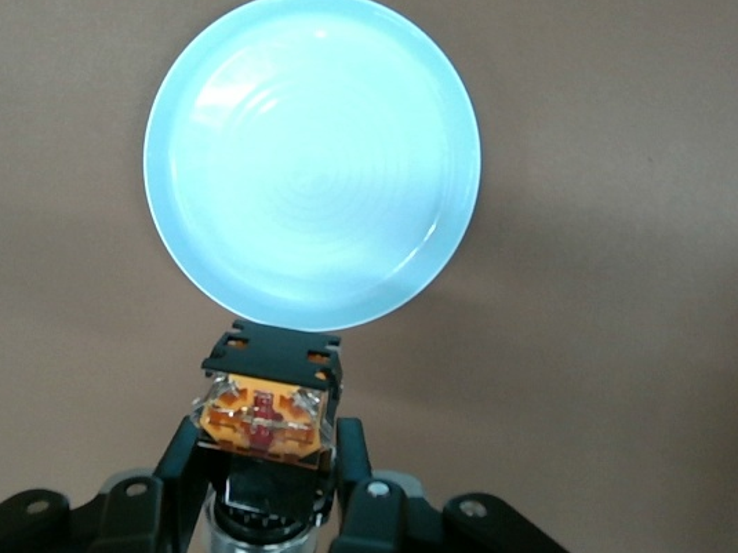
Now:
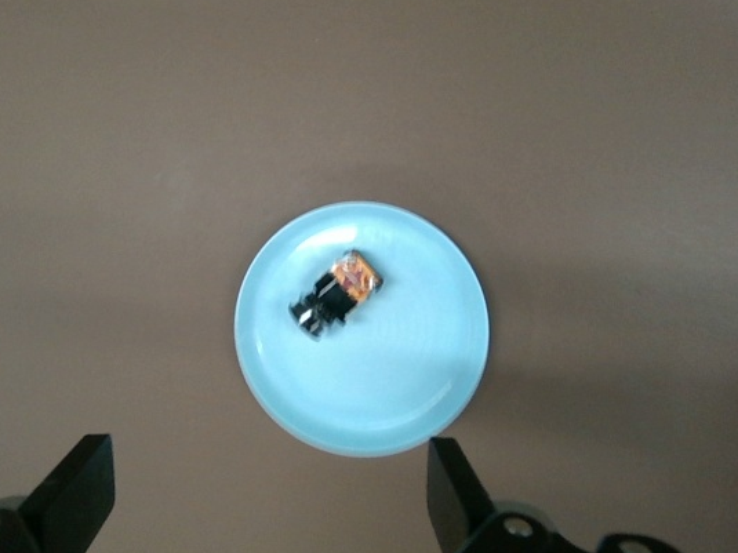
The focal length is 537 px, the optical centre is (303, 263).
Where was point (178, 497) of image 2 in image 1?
[54, 372]
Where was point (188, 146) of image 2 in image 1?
out of view
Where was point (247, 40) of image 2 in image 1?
out of view
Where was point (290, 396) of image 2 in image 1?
[212, 252]
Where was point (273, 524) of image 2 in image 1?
[177, 408]
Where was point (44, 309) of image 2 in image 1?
out of view
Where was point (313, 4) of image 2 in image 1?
out of view
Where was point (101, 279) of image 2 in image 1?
out of view
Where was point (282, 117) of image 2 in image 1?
out of view
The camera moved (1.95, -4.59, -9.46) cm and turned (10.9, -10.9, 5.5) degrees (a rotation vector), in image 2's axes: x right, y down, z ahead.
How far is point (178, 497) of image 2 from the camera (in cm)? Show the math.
Match in image 1: (54, 372)
Lens distortion: small
Corrected for the turn = (54, 372) rotated by (-10.9, 10.9, -5.5) degrees = (175, 492)
Parallax in y = 492 - 497 = -5 px, too small to triangulate
Depth ≈ 44.3 cm
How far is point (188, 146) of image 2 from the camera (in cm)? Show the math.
Match in image 1: out of view, so can't triangulate
Depth ≈ 42.6 cm
